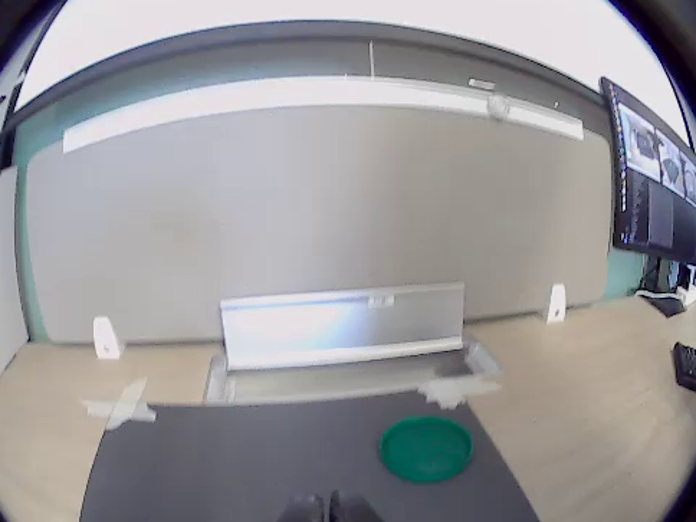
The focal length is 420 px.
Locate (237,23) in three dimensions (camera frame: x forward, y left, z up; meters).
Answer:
(0.437, 0.151, 0.344)

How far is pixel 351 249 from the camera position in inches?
19.53

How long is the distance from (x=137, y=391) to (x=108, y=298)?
0.144 m

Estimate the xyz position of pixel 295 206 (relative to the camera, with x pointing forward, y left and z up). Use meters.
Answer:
(0.471, 0.060, 0.064)

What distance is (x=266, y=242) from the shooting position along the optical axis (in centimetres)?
47.7

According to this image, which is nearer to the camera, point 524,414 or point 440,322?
point 524,414

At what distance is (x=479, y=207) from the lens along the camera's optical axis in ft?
1.663

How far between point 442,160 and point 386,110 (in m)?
0.094

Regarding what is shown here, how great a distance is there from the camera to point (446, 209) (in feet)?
1.643

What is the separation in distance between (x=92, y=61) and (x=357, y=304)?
593mm

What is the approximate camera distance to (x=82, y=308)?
455 millimetres

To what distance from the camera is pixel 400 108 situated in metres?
0.457

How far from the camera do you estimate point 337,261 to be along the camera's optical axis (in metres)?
0.497

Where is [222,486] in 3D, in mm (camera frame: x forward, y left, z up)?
(277, 105, -187)

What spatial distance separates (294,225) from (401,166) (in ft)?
0.481

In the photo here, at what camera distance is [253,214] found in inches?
18.31

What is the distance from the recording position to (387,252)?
0.505 m

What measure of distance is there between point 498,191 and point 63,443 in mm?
634

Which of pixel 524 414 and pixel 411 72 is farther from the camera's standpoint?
pixel 411 72

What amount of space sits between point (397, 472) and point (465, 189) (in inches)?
13.83

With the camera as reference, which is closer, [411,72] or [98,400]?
[98,400]
